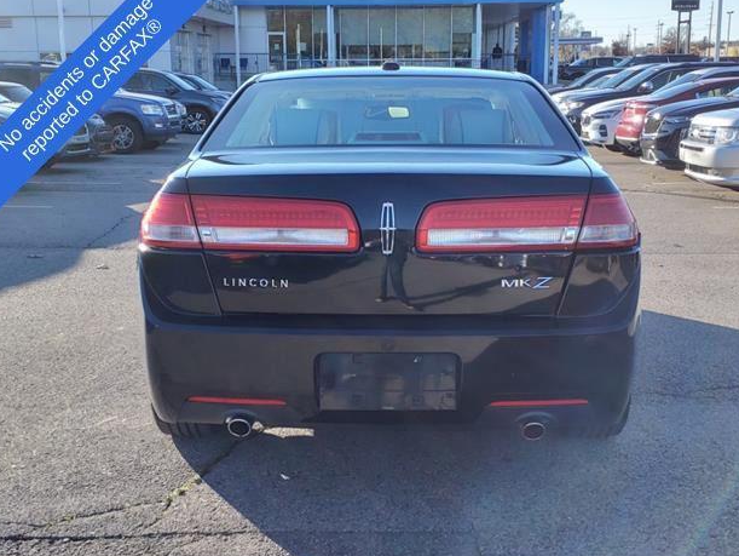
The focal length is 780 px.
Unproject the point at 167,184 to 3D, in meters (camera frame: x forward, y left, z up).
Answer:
(2.87, 0.74, 0.34)

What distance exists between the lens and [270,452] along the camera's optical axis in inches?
140

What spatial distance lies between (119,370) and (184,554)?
1954 millimetres

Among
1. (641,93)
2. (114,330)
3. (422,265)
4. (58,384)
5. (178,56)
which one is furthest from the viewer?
(178,56)

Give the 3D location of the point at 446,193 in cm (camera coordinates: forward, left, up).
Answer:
(268, -26, 29)

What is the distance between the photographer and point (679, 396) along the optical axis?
4.10 metres

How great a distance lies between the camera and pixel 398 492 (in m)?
3.21

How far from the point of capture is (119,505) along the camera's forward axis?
3103mm

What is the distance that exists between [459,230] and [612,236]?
0.56 meters

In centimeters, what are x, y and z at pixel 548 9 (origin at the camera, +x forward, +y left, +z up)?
(3922, -897, 1345)

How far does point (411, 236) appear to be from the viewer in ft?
8.74

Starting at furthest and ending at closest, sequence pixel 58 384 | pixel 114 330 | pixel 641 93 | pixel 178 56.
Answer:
pixel 178 56, pixel 641 93, pixel 114 330, pixel 58 384

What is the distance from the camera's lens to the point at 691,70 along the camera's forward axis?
56.7ft

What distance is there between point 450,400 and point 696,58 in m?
31.4

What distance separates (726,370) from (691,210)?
18.7 feet

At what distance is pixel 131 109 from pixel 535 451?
48.1ft

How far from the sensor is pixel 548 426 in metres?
2.83

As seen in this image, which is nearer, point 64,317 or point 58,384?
point 58,384

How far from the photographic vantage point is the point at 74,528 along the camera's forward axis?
2.95 metres

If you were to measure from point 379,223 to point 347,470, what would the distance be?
4.11ft

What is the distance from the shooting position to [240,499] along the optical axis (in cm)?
316

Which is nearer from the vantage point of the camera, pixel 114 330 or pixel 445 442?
pixel 445 442

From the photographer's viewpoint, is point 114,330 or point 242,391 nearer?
point 242,391
